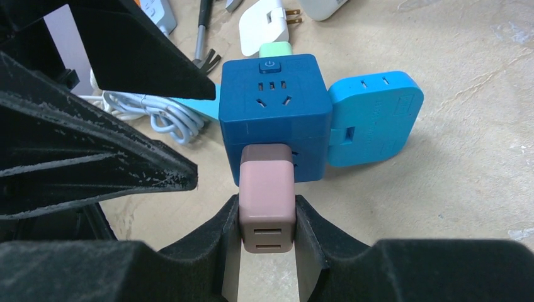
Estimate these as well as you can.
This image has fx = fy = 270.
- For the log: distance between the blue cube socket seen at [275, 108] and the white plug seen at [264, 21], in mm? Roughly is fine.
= 195
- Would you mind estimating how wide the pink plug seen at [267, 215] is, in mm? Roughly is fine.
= 25
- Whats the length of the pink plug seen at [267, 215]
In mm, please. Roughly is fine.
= 53
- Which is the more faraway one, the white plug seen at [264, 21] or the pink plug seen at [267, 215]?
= white plug
